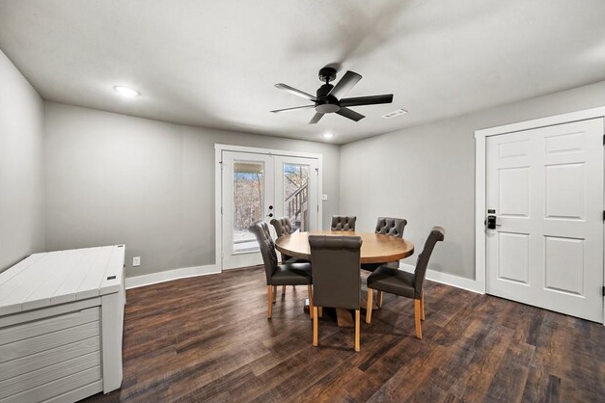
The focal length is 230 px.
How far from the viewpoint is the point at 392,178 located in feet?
13.6

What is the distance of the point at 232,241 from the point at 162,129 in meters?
2.05

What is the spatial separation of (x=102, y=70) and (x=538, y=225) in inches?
187

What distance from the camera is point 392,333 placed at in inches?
84.2

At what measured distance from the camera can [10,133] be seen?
190 cm

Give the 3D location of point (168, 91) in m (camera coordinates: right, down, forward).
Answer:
(-1.43, -1.18, 2.49)

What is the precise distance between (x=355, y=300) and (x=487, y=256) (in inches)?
89.7

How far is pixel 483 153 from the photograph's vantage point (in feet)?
9.91

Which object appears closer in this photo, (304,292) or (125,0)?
(125,0)

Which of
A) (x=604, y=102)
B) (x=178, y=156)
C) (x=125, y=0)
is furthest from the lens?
(x=178, y=156)

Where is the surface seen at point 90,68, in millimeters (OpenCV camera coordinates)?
(-1870, -1169, 2056)

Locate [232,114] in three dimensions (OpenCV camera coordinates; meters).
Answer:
(-0.96, -1.20, 3.19)

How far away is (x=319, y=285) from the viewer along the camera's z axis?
6.40ft

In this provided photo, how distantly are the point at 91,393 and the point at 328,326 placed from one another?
1.77 m

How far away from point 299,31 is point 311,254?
164cm

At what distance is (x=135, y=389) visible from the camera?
1531mm

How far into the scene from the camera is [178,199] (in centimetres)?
362

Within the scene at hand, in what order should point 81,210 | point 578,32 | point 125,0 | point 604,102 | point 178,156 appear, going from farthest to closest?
point 178,156
point 81,210
point 604,102
point 578,32
point 125,0

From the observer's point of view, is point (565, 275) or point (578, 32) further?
point (565, 275)

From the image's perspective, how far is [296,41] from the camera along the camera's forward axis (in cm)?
170

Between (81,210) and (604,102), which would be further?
(81,210)

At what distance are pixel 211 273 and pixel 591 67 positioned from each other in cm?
503

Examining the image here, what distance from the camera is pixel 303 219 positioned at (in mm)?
4817
